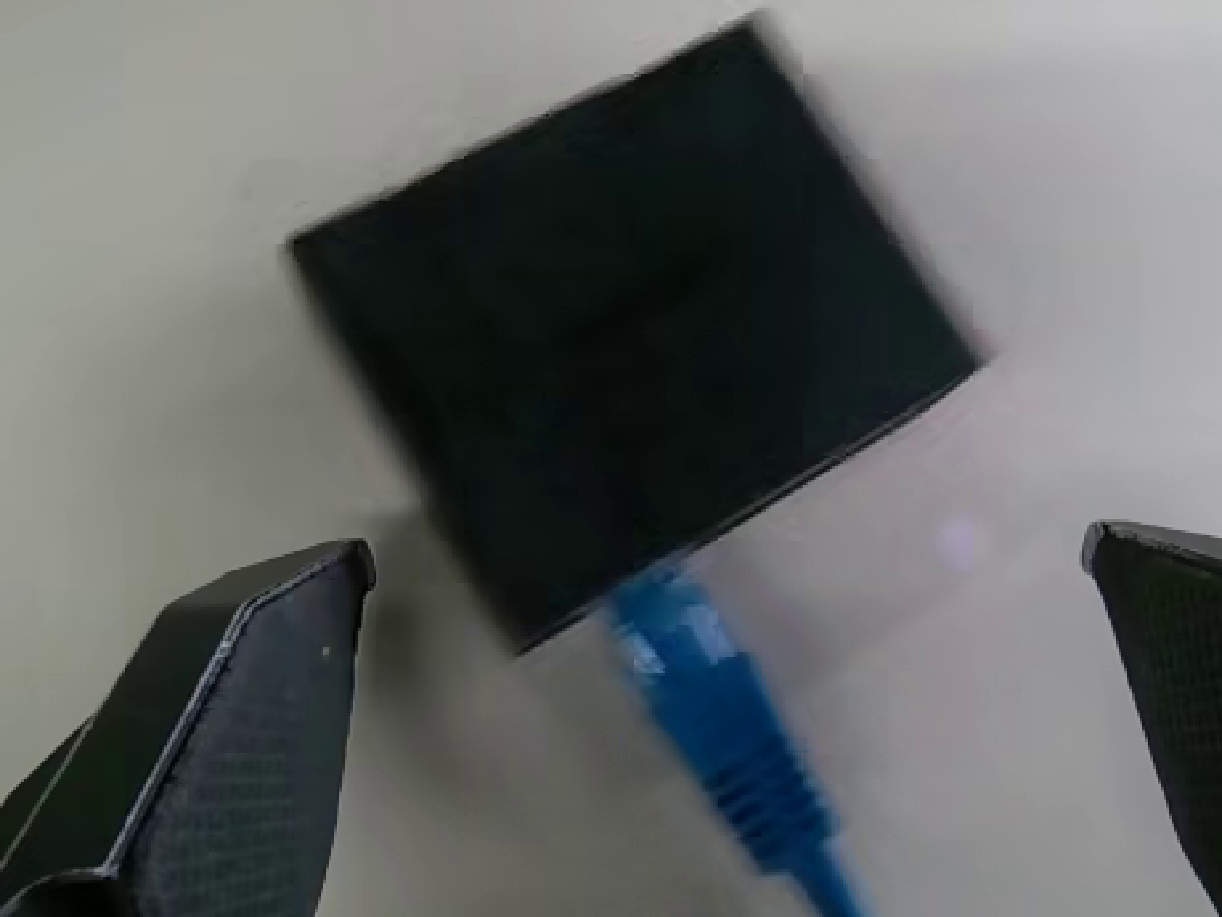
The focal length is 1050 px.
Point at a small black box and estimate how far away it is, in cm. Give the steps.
Location: (629, 332)
Opposite edges: (519, 130), (751, 513)
Size in the image = sqrt((751 - 519)^2 + (513 - 130)^2) = 448 px
Actual size: about 4.6 cm
Depth = focal length * actual size / size in the image = 1050 * 4.6 / 448 = 10.8 cm
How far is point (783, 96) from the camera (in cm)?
11.1
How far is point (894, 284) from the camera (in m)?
0.107
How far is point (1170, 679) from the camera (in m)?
0.089
